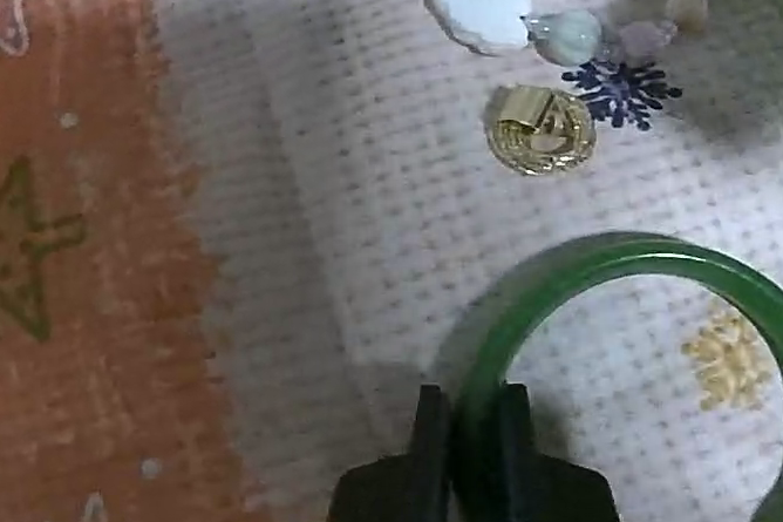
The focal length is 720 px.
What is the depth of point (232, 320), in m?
0.123
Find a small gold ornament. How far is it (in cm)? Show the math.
Pixel: (543, 139)
Edge pixels: (485, 130), (596, 130)
Apparent size = 596 - 485 = 111 px
Real size ≈ 2.2 cm
Distance from the camera = focal length × real size / apparent size = 720 × 2.2 / 111 = 14.3 cm
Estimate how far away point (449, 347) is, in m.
0.125
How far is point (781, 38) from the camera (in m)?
0.149
